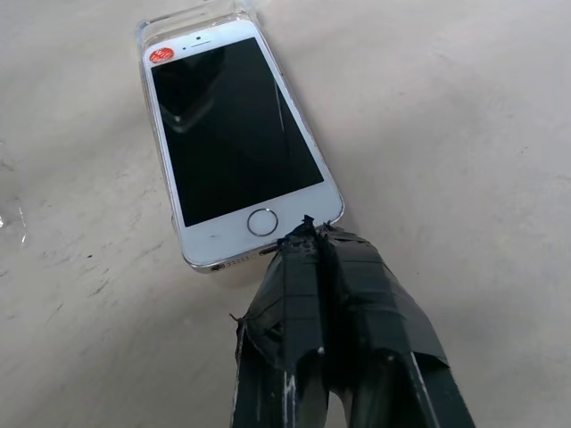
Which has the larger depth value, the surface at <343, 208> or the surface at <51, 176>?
the surface at <51, 176>

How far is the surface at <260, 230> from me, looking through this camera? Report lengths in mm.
120 mm

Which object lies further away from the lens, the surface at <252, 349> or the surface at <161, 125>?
the surface at <161, 125>

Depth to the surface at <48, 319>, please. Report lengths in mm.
122 mm

